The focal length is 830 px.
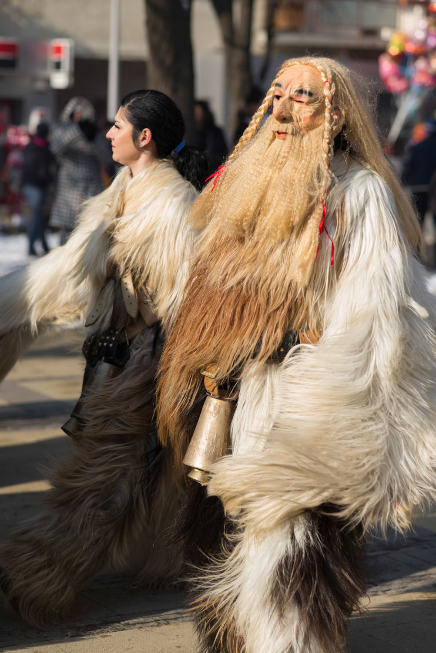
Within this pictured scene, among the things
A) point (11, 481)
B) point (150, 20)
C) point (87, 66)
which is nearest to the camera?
point (11, 481)

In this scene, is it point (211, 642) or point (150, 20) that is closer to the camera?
point (211, 642)

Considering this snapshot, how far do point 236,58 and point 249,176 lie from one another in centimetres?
1340

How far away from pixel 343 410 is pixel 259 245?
1.67 feet

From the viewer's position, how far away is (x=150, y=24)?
806 centimetres

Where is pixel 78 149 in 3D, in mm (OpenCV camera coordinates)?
(-1475, -1881, 8766)

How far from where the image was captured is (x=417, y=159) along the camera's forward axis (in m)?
11.5

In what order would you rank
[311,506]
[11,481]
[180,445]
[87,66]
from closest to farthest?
[311,506] < [180,445] < [11,481] < [87,66]

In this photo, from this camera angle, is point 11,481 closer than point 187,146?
No

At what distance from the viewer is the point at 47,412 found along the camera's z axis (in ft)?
18.2

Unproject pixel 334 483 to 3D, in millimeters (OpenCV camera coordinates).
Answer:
(293, 395, 2074)

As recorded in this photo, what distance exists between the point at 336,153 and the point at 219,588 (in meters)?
1.26

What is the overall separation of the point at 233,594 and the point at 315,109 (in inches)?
52.5

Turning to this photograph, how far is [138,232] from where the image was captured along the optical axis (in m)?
2.93

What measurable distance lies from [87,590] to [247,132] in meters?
1.85

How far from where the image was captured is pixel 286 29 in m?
25.4

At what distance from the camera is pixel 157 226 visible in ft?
9.59

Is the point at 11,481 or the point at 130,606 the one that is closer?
the point at 130,606

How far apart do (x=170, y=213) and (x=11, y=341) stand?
89 cm

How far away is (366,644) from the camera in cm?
284

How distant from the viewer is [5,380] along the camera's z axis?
21.6 ft

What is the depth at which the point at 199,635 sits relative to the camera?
8.00ft

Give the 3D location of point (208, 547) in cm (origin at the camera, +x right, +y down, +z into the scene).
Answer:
(-3, 66, 245)
